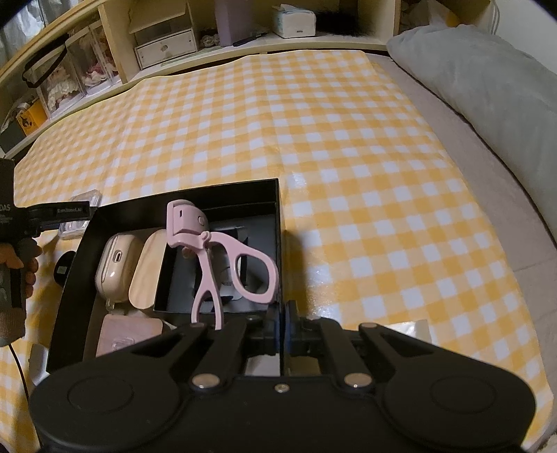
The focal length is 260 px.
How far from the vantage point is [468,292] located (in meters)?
0.199

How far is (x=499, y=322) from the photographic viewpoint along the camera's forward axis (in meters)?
0.177

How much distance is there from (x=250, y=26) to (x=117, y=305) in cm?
71.3

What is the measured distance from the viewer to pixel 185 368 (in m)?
0.066

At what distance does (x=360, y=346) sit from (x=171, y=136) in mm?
405

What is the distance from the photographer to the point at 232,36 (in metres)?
0.496

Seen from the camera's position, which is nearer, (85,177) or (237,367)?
(237,367)

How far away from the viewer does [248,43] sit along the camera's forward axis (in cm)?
51.0

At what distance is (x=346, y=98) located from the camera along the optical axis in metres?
0.377

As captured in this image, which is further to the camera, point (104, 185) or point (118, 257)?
point (104, 185)

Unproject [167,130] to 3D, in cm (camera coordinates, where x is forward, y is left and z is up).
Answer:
(37.3, 19.3, 18.8)

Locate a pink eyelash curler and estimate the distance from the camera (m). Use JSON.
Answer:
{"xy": [206, 267], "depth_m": 0.162}

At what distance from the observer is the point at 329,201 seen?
0.883 feet

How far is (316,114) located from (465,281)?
0.302m

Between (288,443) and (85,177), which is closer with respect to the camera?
(288,443)

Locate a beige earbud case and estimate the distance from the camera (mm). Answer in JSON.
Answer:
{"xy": [117, 266], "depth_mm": 209}

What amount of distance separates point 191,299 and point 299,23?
2.220ft

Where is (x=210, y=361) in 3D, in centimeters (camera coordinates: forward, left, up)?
(6.3, 2.0, -3.2)

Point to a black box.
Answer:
(275,209)

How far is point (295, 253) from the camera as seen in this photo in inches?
9.40
